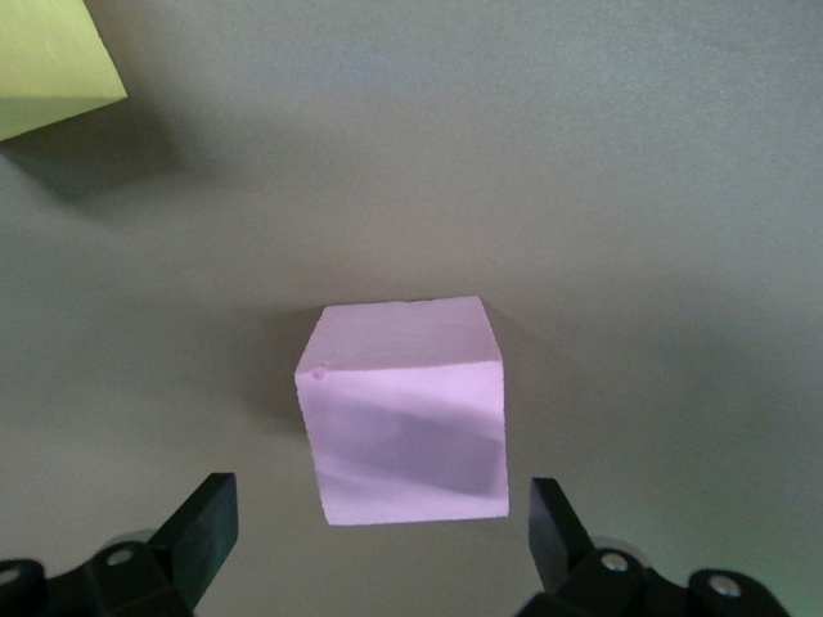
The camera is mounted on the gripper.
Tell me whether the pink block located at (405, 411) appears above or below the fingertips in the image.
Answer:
above
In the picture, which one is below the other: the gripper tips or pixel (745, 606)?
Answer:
pixel (745, 606)
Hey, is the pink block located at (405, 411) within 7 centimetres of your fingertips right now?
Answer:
yes
